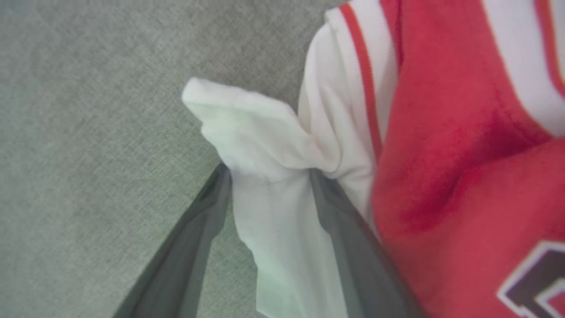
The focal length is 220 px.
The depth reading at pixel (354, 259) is 63 millimetres.
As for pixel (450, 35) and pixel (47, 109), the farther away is pixel (47, 109).
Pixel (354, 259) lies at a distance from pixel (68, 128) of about 127 millimetres.
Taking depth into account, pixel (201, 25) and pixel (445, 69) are 88 millimetres apart.
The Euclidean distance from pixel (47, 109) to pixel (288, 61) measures 109 millimetres.
